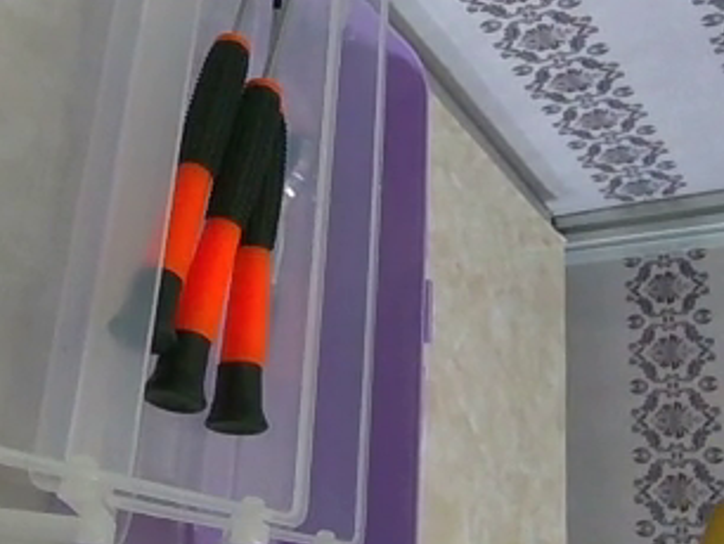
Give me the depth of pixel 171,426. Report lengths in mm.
Around 220 mm.
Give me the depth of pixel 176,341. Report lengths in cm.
The camera is 21.8 cm from pixel 176,341.
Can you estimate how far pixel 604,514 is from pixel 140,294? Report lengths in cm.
Just about 70.2 cm.
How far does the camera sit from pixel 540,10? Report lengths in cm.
It's 65.3 cm away.
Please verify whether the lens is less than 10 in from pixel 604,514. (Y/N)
N
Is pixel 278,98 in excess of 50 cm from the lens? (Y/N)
N
